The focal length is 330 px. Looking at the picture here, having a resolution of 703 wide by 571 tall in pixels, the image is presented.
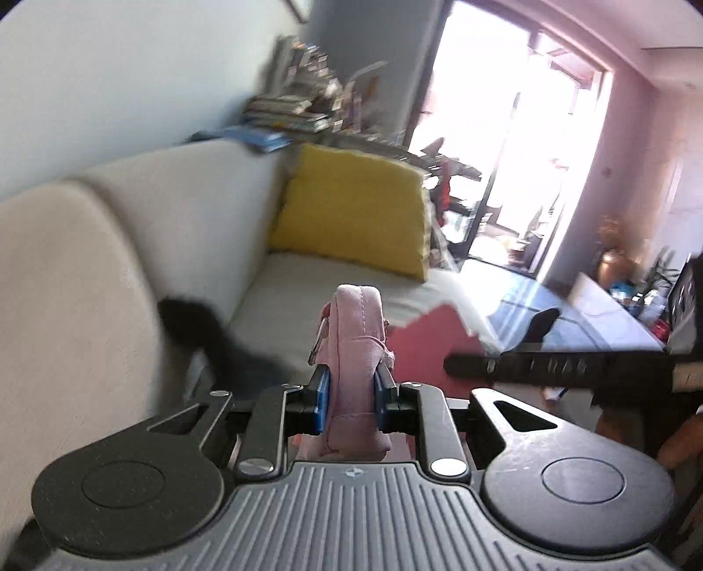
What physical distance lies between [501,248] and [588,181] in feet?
3.740

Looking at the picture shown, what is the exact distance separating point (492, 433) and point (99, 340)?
12.60 inches

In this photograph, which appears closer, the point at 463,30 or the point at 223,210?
the point at 223,210

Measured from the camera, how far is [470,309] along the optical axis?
84.3cm

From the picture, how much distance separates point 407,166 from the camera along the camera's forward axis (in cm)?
102.5

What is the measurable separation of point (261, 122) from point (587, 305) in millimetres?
2501

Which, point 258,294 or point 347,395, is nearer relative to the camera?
point 347,395

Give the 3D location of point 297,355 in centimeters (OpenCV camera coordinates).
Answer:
(-9.6, 10.0, 50.6)

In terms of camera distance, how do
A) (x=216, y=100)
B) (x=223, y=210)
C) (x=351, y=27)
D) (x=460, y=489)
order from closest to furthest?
1. (x=460, y=489)
2. (x=223, y=210)
3. (x=216, y=100)
4. (x=351, y=27)

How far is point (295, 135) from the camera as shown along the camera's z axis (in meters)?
1.103

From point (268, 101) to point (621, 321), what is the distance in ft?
8.042

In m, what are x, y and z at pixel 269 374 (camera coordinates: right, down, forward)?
(-0.116, 0.108, 0.413)

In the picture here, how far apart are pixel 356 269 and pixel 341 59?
72.93 inches

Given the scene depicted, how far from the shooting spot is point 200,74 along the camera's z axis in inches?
24.98

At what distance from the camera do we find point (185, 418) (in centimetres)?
7.6

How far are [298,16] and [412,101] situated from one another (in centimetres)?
112.4

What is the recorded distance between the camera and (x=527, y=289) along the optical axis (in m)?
2.379

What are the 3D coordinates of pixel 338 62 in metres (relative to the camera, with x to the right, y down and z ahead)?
(-0.131, -1.600, 1.851)

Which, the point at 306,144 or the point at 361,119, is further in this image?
the point at 361,119

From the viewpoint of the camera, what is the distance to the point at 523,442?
0.063 metres

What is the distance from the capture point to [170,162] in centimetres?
42.5

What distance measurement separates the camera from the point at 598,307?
1958 millimetres

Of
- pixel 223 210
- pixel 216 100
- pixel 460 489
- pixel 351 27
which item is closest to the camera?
pixel 460 489
